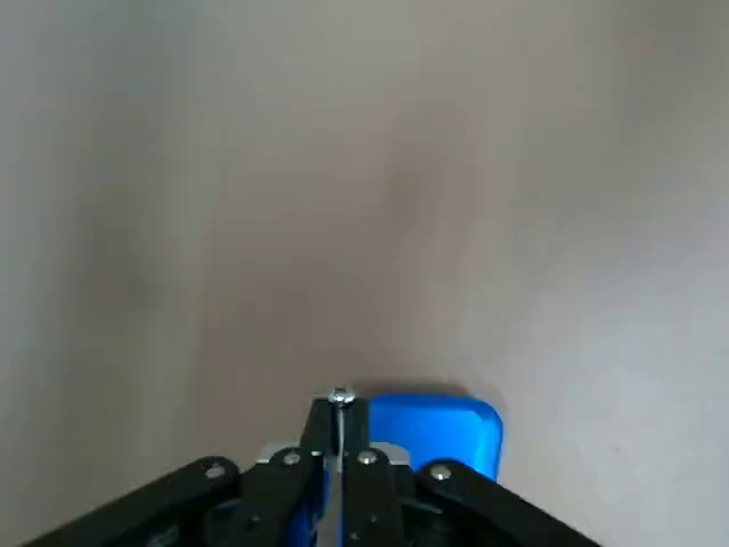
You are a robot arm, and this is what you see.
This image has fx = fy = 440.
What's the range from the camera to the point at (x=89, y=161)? 21.4 cm
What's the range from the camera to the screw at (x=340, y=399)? 14.7 cm
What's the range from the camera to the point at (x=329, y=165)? 23.0 cm
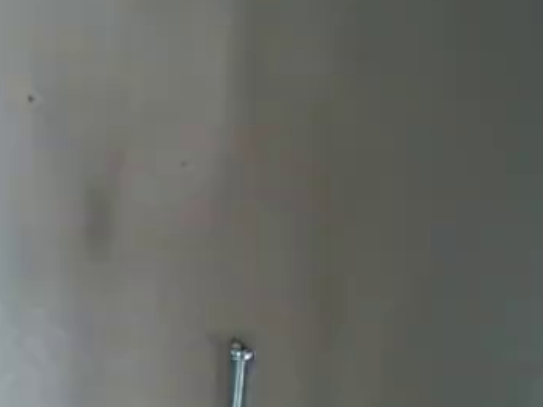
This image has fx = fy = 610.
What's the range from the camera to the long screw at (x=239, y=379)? 22.9 cm
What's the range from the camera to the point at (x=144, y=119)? 20.8 cm
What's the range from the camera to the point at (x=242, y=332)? 22.6 cm
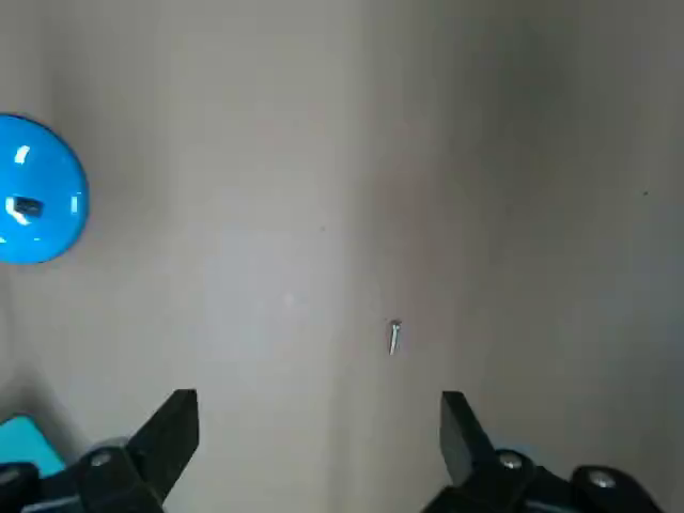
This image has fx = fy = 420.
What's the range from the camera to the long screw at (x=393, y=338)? 41.7 cm
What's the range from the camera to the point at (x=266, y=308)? 41.6 cm
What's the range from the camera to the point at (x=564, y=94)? 36.3 cm
